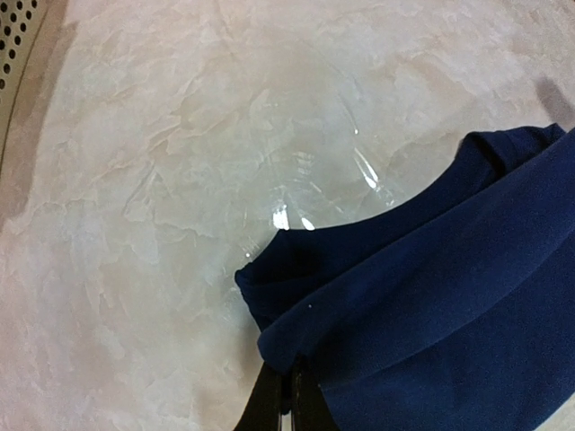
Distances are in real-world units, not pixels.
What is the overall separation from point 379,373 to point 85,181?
203mm

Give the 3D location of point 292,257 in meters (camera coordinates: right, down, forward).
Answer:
(0.004, 0.024, 0.156)

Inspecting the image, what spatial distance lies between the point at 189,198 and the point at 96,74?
0.12 metres

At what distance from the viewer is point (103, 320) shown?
0.522 feet

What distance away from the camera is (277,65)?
0.581ft

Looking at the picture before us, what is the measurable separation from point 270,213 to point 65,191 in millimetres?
141

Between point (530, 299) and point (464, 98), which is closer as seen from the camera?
point (530, 299)

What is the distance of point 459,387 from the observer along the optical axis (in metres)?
0.13

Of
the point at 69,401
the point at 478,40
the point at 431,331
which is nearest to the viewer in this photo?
the point at 431,331

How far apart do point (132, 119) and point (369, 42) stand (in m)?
0.16

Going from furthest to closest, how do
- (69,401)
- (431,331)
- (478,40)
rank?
1. (478,40)
2. (69,401)
3. (431,331)

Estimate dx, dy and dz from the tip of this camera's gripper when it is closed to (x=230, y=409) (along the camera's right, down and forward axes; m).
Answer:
(-0.013, -0.005, -0.031)

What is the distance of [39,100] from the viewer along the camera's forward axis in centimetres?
17.8

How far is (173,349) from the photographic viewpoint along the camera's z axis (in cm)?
15.7

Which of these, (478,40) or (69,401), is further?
(478,40)

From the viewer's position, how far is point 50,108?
0.581 feet

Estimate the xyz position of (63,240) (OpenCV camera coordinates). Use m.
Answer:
(-0.147, 0.019, 0.165)

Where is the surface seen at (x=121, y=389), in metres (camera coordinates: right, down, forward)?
(-0.104, 0.114, 0.153)

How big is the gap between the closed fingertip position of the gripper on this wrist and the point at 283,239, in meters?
0.08

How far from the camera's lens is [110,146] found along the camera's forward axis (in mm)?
172

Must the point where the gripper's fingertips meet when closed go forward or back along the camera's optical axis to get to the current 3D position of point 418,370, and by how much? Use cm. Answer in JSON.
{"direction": "forward", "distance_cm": 3.3}

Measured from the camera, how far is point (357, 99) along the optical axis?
17.4cm

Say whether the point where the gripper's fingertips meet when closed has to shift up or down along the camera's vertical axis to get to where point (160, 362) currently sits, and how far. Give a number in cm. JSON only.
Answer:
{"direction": "down", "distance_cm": 3.7}

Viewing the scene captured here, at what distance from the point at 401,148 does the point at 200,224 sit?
124 millimetres

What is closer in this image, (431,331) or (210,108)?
(431,331)

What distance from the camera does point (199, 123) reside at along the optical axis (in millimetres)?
173

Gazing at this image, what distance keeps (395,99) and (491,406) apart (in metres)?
0.20
